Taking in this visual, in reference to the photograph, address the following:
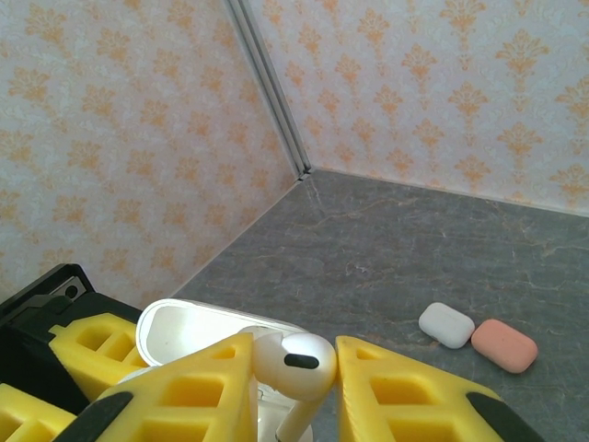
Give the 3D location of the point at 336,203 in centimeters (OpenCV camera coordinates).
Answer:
(7.7, -2.8, 72.9)

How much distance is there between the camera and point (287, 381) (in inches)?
3.16

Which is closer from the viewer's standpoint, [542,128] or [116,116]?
[542,128]

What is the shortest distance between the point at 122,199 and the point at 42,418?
62.3cm

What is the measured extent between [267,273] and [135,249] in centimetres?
27.3

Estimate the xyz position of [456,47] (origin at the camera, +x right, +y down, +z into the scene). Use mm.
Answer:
(223, -240, 503)

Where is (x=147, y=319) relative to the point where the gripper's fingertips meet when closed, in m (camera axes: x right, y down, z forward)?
(-0.048, -0.003, 0.019)

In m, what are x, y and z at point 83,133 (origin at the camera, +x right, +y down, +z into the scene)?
(-0.360, -0.142, 0.598)

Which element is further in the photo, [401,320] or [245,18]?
[245,18]

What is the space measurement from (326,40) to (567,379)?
606 millimetres

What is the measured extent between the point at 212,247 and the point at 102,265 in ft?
0.751

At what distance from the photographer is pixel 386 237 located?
1.986 ft

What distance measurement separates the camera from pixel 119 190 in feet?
2.154

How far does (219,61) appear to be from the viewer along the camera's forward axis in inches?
28.89

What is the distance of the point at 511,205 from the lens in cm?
56.2

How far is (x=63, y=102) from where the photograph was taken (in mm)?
569

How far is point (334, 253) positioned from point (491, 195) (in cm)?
28.8

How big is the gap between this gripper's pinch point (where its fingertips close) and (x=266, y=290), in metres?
0.524

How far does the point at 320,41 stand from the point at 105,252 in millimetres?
557

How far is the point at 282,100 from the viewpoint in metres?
0.827

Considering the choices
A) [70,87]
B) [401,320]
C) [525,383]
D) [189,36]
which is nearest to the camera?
[525,383]

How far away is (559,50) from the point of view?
1.397 ft

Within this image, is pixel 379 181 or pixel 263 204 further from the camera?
pixel 263 204

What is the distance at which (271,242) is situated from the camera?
70.8cm

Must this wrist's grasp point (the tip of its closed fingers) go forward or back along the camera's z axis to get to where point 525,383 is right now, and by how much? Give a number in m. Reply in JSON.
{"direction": "forward", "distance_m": 0.274}

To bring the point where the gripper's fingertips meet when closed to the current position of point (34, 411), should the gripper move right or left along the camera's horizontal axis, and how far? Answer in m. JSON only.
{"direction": "left", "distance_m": 0.077}

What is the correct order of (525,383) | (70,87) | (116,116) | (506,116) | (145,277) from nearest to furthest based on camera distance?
(525,383)
(506,116)
(70,87)
(116,116)
(145,277)
